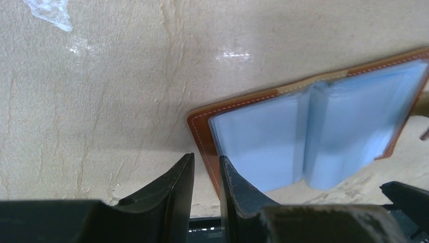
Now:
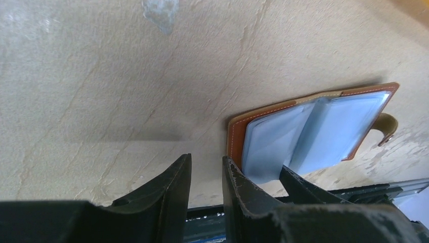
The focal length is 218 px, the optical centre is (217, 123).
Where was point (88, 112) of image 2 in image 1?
[31, 122]
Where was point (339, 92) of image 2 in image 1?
[344, 72]
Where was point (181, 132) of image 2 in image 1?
[140, 138]
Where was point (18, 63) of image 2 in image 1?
out of view
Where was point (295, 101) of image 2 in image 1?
[277, 90]
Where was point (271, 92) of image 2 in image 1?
[237, 82]
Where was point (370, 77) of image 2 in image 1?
[400, 45]
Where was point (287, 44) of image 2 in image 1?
[233, 18]
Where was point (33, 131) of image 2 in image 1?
out of view
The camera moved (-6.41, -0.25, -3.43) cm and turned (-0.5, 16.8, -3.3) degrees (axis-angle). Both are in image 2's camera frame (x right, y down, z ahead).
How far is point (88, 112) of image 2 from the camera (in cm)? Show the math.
In image 1: (31, 122)
Lens distortion: small
With the camera's turn undone = (31, 122) rotated by (0.5, -16.8, 3.3) degrees = (-122, 102)
Parallax in x = -122 − 88 = -210 px
Pixels from centre = -122 − 217 = -339 px
Depth = (focal length × move right − pixels from centre × move ahead) ÷ parallax = (218 × (-6.41) − (-339) × (-3.43)) ÷ (-210) = (-1397.38 − 1162.77) ÷ (-210) = -2560.15 ÷ (-210) = 12.2 cm
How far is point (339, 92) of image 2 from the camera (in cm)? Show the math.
In image 1: (344, 72)
Lens distortion: small
With the camera's turn undone = (344, 72) rotated by (0.5, -16.8, 3.3) degrees = (272, 81)
Parallax in x = 272 − 339 = -67 px
Pixels from centre = 272 − 217 = 55 px
Depth = (focal length × move right − pixels from centre × move ahead) ÷ parallax = (218 × (-6.41) − 55 × (-3.43)) ÷ (-67) = (-1397.38 − (-188.65)) ÷ (-67) = -1208.73 ÷ (-67) = 18.0 cm
